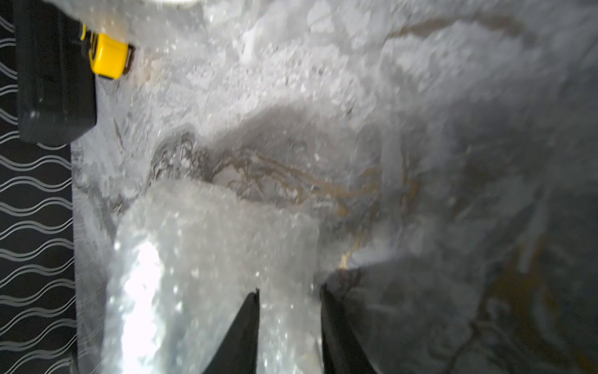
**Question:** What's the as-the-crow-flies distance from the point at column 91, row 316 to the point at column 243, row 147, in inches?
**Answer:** Close to 17.9 inches.

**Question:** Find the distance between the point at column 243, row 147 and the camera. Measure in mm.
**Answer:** The camera is 128 millimeters from the point at column 243, row 147.

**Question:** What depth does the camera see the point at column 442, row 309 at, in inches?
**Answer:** Roughly 2.9 inches from the viewpoint.

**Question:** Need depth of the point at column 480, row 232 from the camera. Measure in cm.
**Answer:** Close to 6.8 centimeters.

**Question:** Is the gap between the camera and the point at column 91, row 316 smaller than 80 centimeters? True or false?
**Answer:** True

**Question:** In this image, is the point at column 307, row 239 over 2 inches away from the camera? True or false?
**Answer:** True

